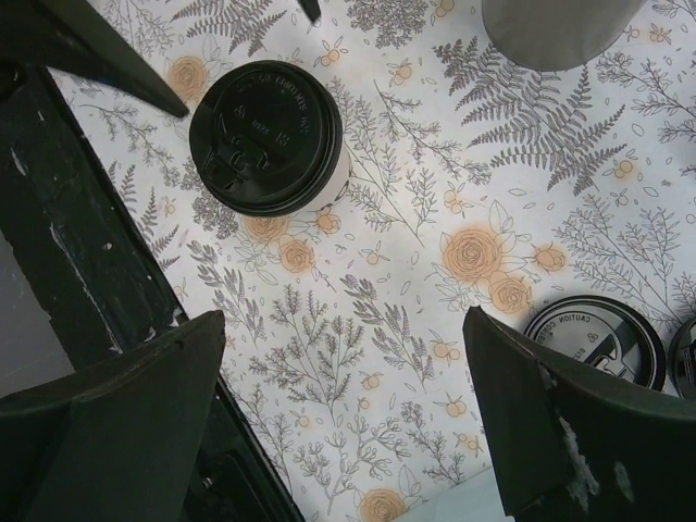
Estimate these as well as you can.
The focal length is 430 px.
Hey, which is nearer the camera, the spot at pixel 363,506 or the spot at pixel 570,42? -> The spot at pixel 570,42.
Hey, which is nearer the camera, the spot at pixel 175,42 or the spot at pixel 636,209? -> The spot at pixel 636,209.
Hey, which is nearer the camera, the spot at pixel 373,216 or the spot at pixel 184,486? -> The spot at pixel 184,486.
